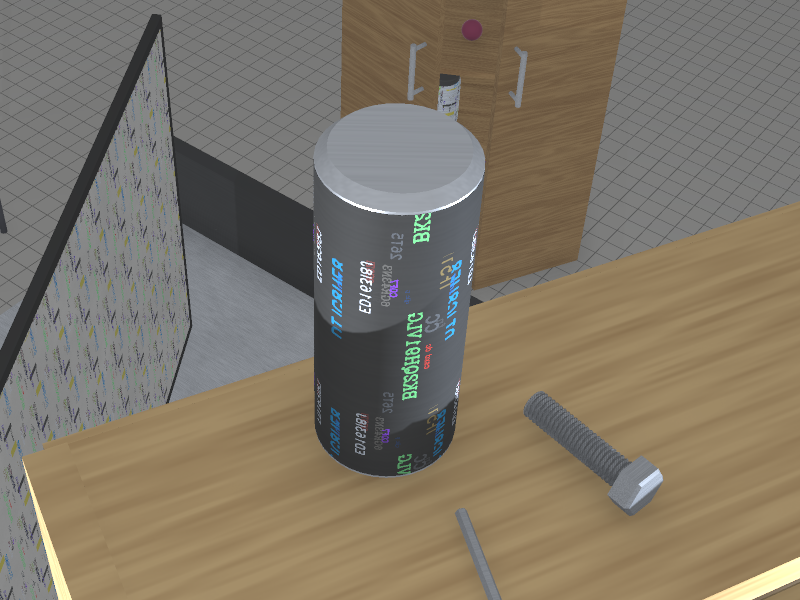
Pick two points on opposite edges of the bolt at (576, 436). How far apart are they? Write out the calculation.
Physical span ≈ 5.8 cm
Edge pixels: (531, 398), (651, 499)
Span in the image = √((651 − 531)² + (499 − 398)²) = 157 px
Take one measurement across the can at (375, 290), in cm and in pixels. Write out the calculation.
Physical span ≈ 5.1 cm
Edge pixels: (314, 290), (470, 290)
Span in the image = 470 − 314 = 156 px
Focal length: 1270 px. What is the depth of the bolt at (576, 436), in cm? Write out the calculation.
Depth = focal length × physical span ÷ span in the image = 1270 × 5.8 ÷ 157 = 46.9 cm
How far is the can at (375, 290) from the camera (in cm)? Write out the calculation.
Depth = focal length × physical span ÷ span in the image = 1270 × 5.1 ÷ 156 = 41.5 cm
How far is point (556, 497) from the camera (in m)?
0.464
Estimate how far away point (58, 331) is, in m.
0.851
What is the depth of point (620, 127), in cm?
314.8
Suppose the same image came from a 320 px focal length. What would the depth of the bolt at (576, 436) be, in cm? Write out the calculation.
Depth = focal length × physical span ÷ span in the image = 320 × 5.8 ÷ 157 = 11.8 cm
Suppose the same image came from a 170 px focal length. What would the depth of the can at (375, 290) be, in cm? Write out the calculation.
Depth = focal length × physical span ÷ span in the image = 170 × 5.1 ÷ 156 = 5.6 cm
